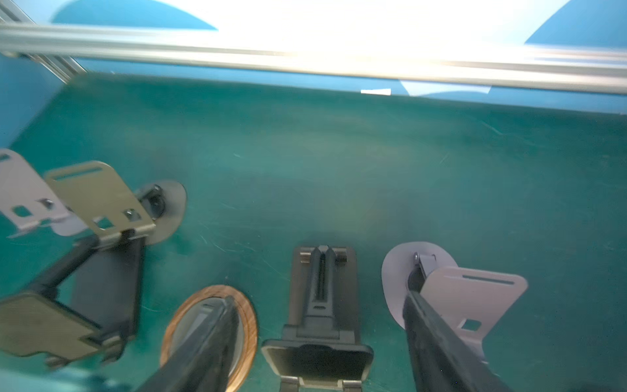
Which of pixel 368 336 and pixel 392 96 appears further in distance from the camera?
pixel 392 96

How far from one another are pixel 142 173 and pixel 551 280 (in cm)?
50.3

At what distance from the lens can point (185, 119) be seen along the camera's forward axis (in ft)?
1.152

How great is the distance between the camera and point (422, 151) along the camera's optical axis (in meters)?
0.295

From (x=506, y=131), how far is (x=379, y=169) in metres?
0.186

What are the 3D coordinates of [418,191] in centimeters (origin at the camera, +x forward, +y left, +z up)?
(27.3, -13.1, 0.7)

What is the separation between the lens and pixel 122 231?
0.240 m

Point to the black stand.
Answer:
(318, 357)

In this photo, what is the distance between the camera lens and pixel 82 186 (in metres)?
0.205

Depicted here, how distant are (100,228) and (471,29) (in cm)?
46.6

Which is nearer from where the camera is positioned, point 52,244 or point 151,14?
point 52,244

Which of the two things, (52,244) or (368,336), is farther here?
(52,244)

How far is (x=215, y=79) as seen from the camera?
38.2cm

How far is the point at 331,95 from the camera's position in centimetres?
34.8

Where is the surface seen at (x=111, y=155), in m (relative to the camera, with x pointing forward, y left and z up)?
(0.333, 0.304, 0.058)

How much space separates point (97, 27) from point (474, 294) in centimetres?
54.0

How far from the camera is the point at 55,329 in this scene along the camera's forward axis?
0.623ft

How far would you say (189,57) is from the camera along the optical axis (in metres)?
0.300
